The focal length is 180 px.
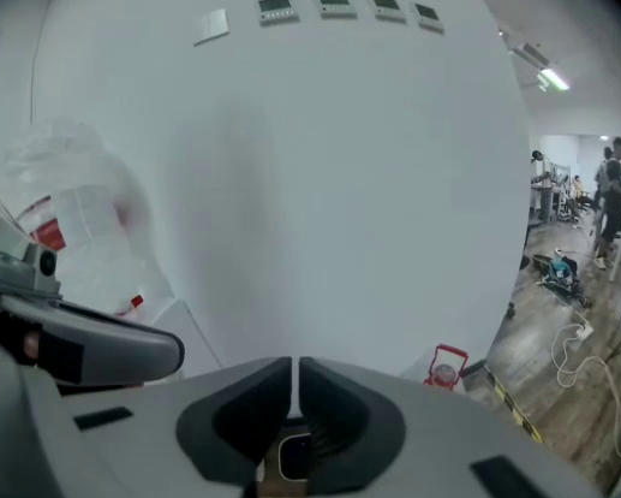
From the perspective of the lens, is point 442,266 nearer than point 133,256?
No

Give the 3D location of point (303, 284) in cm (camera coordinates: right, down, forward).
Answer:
(-1.7, 8.7, 43.9)

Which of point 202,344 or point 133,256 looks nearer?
point 133,256

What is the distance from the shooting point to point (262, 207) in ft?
1.284

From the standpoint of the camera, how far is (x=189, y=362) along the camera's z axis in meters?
0.356

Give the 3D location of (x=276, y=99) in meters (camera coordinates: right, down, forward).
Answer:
(-0.065, -0.323, 0.330)

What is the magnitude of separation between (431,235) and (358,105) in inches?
13.86

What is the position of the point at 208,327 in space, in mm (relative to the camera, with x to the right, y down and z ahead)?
(-299, 229, 451)

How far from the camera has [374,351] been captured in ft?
1.694

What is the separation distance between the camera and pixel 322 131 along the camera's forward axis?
35.7 centimetres

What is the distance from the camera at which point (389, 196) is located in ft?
1.317

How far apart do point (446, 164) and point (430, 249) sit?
0.722ft

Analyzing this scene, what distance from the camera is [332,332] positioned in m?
0.483

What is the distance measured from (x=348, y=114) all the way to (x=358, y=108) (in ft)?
0.089

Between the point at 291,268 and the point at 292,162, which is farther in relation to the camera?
the point at 291,268

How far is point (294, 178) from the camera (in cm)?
38.0

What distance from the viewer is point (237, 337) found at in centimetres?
46.6

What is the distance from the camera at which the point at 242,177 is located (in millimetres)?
371

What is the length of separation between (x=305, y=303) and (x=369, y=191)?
0.311m

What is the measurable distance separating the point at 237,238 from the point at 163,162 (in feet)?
0.876

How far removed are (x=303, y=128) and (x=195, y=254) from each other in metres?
0.388
